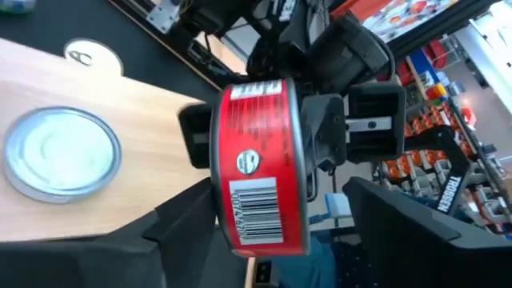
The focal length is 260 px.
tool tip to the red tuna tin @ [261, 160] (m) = 0.025
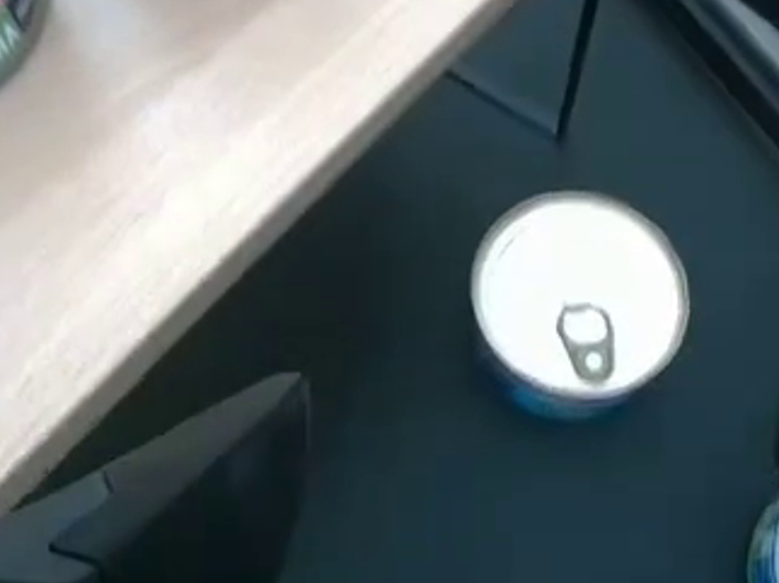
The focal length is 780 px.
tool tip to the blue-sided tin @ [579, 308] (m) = 0.198
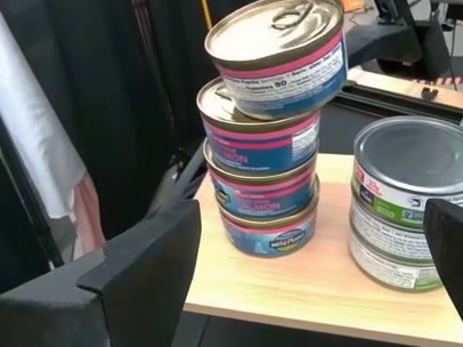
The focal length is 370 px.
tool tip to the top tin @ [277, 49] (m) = 0.122
